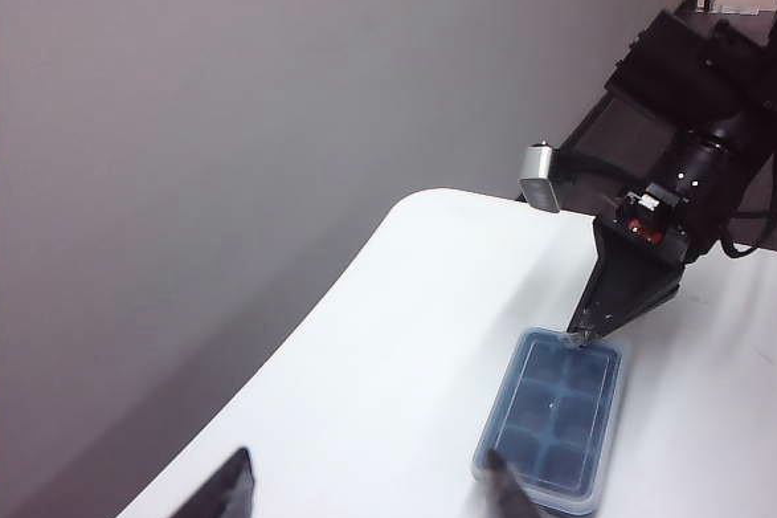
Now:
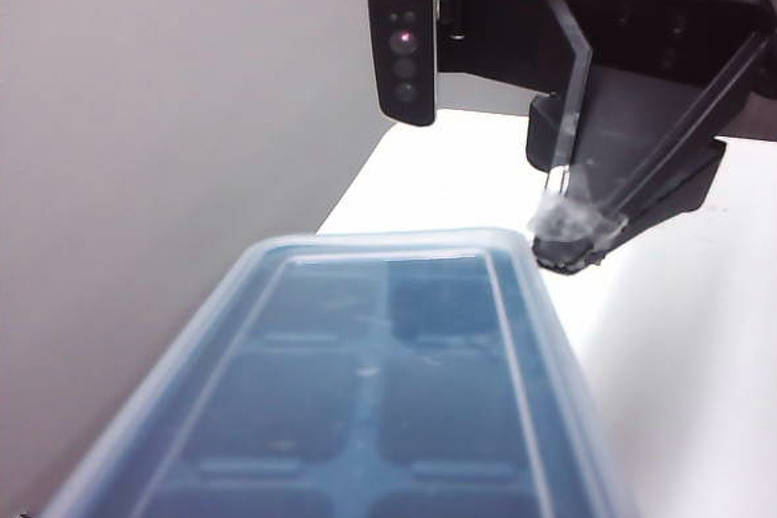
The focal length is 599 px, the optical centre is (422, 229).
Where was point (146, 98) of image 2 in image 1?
[174, 152]
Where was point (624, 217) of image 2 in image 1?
moved
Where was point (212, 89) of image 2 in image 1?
[235, 149]
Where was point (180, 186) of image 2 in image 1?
[192, 237]
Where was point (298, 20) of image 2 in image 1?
[319, 95]
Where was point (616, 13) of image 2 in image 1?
moved
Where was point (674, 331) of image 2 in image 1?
[672, 408]
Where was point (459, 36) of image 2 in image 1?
moved
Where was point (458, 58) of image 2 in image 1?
moved
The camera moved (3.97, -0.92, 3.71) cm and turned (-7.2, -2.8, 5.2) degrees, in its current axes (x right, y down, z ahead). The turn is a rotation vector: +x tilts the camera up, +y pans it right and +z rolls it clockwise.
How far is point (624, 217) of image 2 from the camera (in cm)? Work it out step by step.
In image 1: it moved, so can't triangulate
Depth ≈ 16.8 cm
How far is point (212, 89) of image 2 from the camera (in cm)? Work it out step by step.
In image 1: (235, 149)
Lens distortion: small
With the camera's turn undone = (235, 149) rotated by (7.2, 2.8, -5.2) degrees = (253, 89)
Disparity in x = 253 − 212 = 41 px
Pixels from centre = 253 − 422 = -169 px
Depth = (focal length × move right − pixels from centre × move ahead) / disparity = (599 × 3.97 − (-169) × 3.71) / 41 = (2378.03 − (-626.99)) / 41 = 3005.02 / 41 = 73.3 cm
